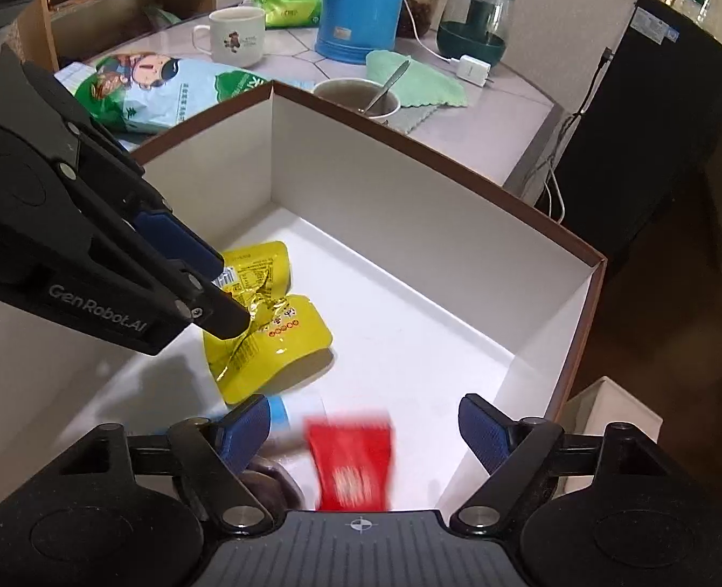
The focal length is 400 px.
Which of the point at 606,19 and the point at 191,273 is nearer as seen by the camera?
the point at 191,273

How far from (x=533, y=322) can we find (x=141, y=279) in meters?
0.237

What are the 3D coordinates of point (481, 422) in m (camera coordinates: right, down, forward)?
(0.037, 0.039, 0.115)

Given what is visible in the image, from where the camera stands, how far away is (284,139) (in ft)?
0.916

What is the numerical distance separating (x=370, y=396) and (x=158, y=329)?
0.554 feet

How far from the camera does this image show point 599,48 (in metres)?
0.797

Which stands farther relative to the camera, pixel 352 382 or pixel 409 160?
pixel 352 382

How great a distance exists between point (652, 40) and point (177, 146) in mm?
835

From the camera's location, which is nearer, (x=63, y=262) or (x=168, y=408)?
(x=63, y=262)

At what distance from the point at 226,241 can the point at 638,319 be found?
1628 millimetres

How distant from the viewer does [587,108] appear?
704 mm

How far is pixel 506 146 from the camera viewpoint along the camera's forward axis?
1.565 feet

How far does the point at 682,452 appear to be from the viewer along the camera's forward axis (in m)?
1.041

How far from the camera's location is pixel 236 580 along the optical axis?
41 millimetres

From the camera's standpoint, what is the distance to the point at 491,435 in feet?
0.350

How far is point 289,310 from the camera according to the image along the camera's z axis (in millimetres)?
257

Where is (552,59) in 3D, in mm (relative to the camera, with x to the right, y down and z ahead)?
(538, -663, 904)

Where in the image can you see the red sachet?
(351,464)
